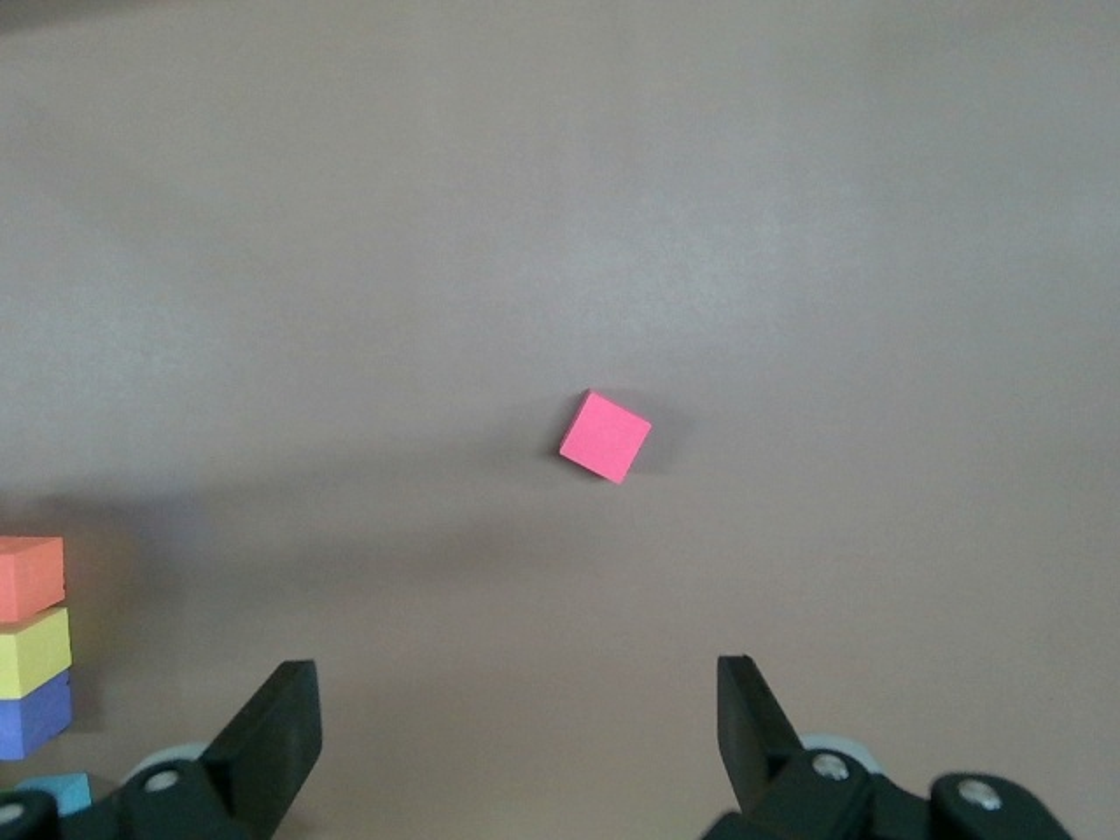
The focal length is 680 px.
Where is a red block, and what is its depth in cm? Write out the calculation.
Position in the image: (32, 587)
Opposite edges: (32, 538), (32, 615)
Size in pixels = 615 - 538 = 77 px
Real size: about 7.0 cm
Depth = focal length * real size / size in pixels = 680 * 7.0 / 77 = 61.8 cm
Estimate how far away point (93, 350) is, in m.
0.63
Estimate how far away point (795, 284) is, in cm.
62.7
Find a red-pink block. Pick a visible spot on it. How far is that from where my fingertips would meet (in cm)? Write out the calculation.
Where the fingertips would meet: at (519, 669), depth: about 16.4 cm
Red-pink block: at (604, 438), depth: about 58.3 cm
Ahead = object depth - fingertip depth = 58.3 - 16.4 = 41.9 cm
Right of the fingertips: about 4.5 cm
Down from the fingertips: about -4.6 cm
Distance = sqrt(ahead^2 + right^2 + down^2) = sqrt(41.9^2 + 4.5^2 + (-4.6)^2) = 42.4 cm
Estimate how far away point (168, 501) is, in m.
0.65
